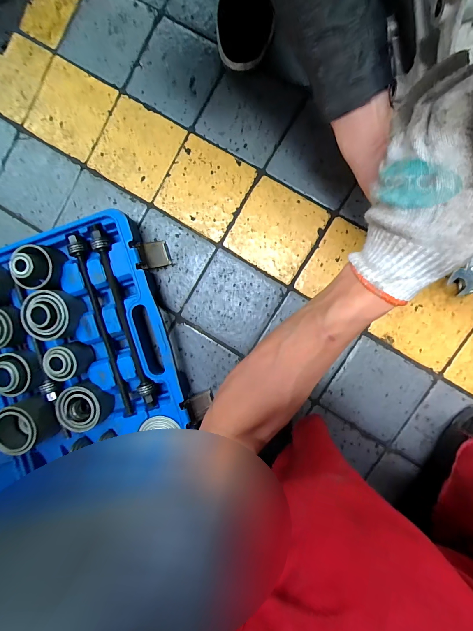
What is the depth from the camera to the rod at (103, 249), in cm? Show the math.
Opposite edges: (95, 224), (153, 408)
Real size parallel to the image plane ≈ 35.6 cm
Apparent size = √((153 - 95)² + (408 - 224)²) = 193 px
Focal length ≈ 290 px
Distance from the camera = focal length · real size / apparent size = 290 · 35.6 / 193 = 53.5 cm
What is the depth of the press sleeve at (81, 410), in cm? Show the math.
Opposite edges: (54, 406), (114, 406)
Real size parallel to the image plane ≈ 11.3 cm
Apparent size = 114 - 54 = 60 px
Distance from the camera = focal length · real size / apparent size = 290 · 11.3 / 60 = 54.6 cm
